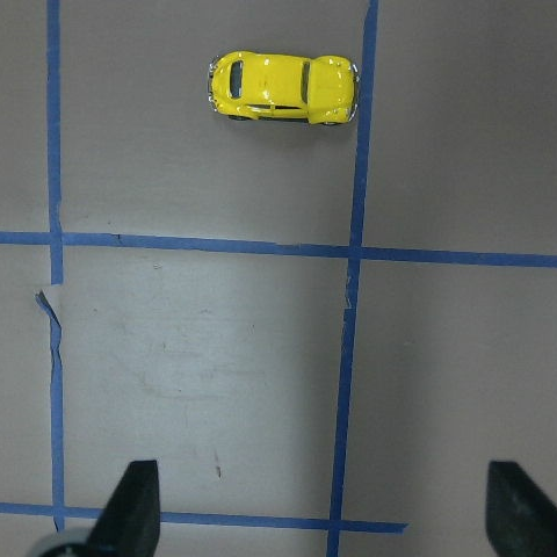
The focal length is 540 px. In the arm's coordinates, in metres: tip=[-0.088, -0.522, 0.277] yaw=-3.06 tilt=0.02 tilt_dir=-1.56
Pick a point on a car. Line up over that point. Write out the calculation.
Car: at (252, 86)
Where the gripper would land: (294, 315)
Offset right in the image ≈ -0.028 m
Offset up in the image ≈ 0.176 m
Image right, in the arm's axes = (cos(yaw), sin(yaw)) = (cos(-3.06), sin(-3.06)) = (-0.997, -0.082)
Image up, in the arm's axes = (-sin(yaw), cos(yaw)) = (0.082, -0.997)
Move = offset right × image right + offset up × image up = -0.028 × (-0.997, -0.082) + 0.176 × (0.082, -0.997) = (0.042, -0.173) m
New position = tip + move = (-0.088, -0.522) + (0.042, -0.173) = (-0.046, -0.695) m
Length of the move = √(0.042² + (-0.173)²) = 0.178 m
Lined up already (within 0.02 m)? 0.178 ≥ 0.02, so no
